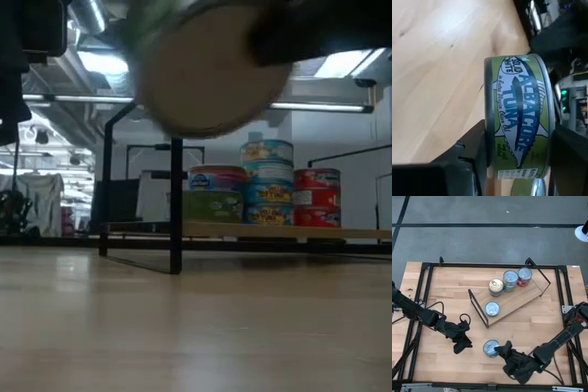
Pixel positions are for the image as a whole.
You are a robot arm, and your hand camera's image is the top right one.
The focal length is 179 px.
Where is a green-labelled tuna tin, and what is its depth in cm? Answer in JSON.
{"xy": [516, 116], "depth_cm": 8.6}
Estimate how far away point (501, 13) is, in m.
0.390
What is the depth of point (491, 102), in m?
0.087
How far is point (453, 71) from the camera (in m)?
0.248
